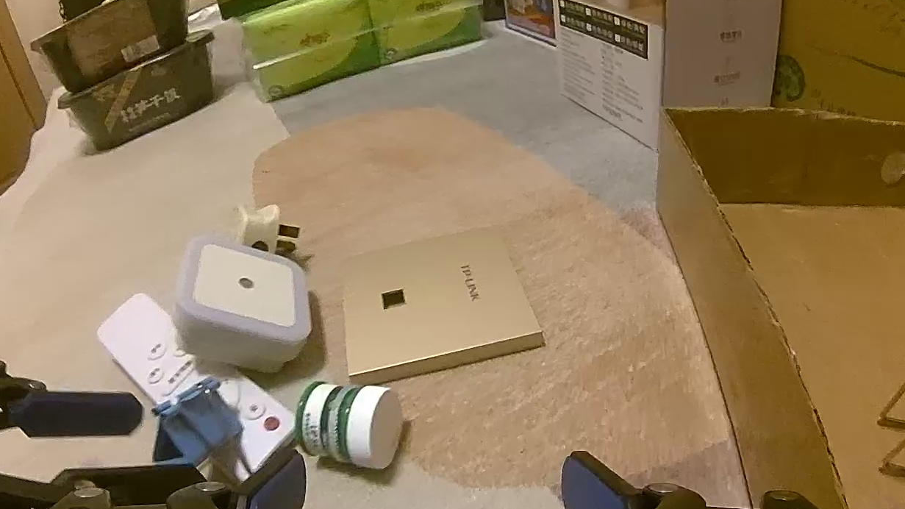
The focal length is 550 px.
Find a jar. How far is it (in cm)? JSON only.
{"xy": [351, 416], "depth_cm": 19.6}
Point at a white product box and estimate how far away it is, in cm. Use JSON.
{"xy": [663, 12], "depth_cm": 28.1}
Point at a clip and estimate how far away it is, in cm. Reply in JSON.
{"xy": [196, 420], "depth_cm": 19.6}
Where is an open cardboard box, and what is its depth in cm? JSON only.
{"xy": [766, 321], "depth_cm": 15.4}
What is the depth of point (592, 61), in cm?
37.4
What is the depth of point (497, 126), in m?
0.40
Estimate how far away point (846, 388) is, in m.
0.20
